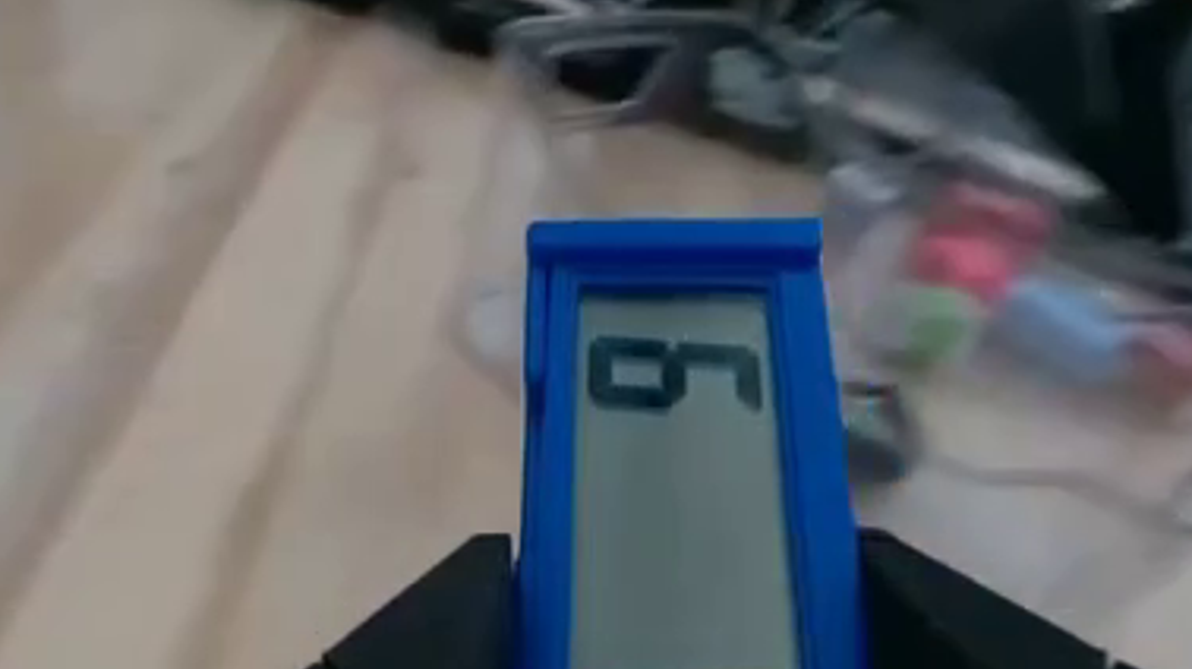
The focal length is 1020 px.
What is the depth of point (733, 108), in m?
0.588
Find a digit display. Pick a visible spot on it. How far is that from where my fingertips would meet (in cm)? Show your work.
Where the fingertips would meet: pixel (675, 571), depth ≈ 10.9 cm
Digit display: pixel (679, 547), depth ≈ 9.5 cm
Ahead = object depth - fingertip depth = 9.5 - 10.9 = -1.4 cm
Right of the fingertips ≈ -0.1 cm
Down from the fingertips ≈ -0.5 cm
Straight-line distance = √(ahead² + right² + down²) = √((-1.4)² + (-0.1)² + (-0.5)²) = 1.5 cm
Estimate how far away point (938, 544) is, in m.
0.370
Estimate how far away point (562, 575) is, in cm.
9.3
